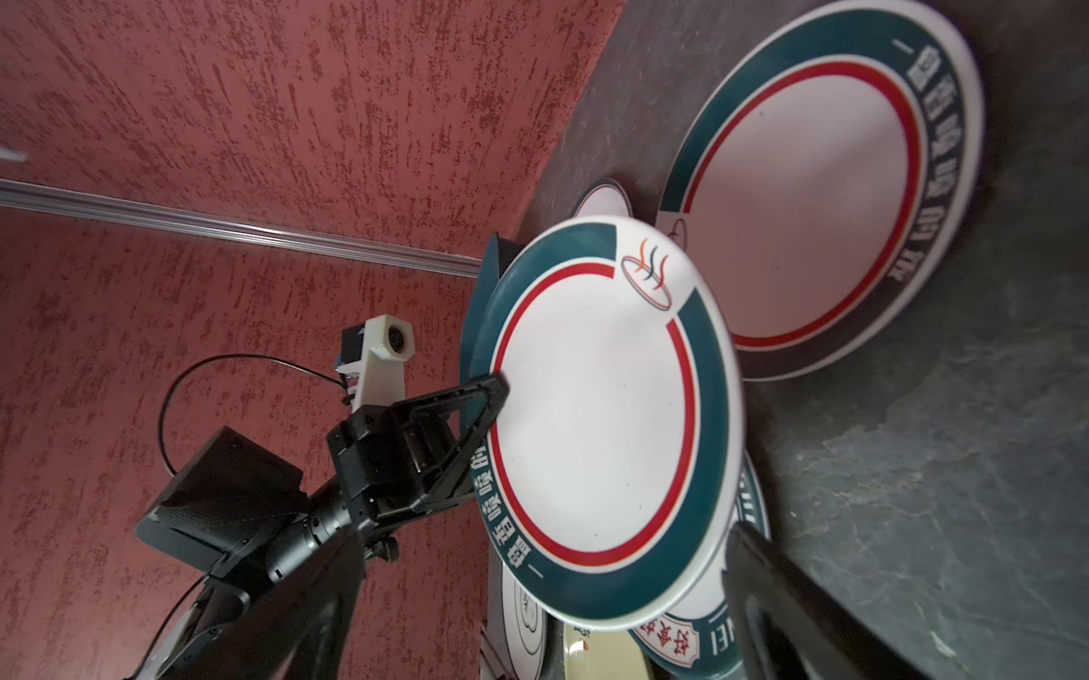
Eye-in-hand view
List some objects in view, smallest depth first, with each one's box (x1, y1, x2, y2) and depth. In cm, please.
1. white oval plate: [470, 216, 744, 630]; 18.3 cm
2. white oval plate: [656, 0, 984, 380]; 19.9 cm
3. white oval plate: [572, 177, 632, 218]; 39.3 cm
4. white oval plate: [502, 566, 548, 680]; 51.1 cm

